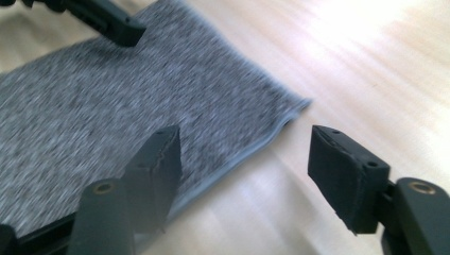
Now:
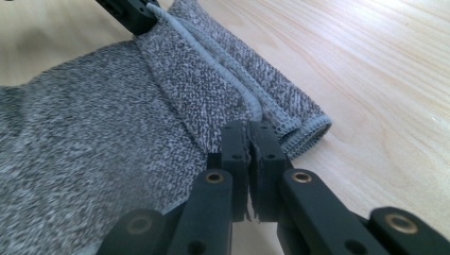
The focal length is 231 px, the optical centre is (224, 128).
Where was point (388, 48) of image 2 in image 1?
[353, 115]
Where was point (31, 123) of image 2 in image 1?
out of view
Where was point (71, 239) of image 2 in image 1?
out of view
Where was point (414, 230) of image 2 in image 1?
on the gripper
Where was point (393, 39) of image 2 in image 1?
[358, 104]
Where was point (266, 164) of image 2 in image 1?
on the gripper
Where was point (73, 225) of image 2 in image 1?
out of view
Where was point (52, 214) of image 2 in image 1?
out of view
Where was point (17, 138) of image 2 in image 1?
out of view
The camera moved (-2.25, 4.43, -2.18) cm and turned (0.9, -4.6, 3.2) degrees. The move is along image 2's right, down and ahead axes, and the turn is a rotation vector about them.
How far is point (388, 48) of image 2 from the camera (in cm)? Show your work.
In image 1: (353, 115)
Lens distortion: small
With the camera's turn undone = (353, 115) rotated by (-0.9, 4.6, -3.2) degrees = (377, 110)
Disparity in y = 110 - 48 = 62 px
Pixels from centre = 110 - 128 = -18 px
Depth = (focal length * move down - pixels from centre * move ahead) / disparity = (231 * 4.43 - (-18) * (-2.18)) / 62 = (1023.33 - 39.24) / 62 = 984.09 / 62 = 15.9 cm
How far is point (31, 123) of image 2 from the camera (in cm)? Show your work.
In image 1: out of view, so can't triangulate
Depth by eye ~ 13.1 cm
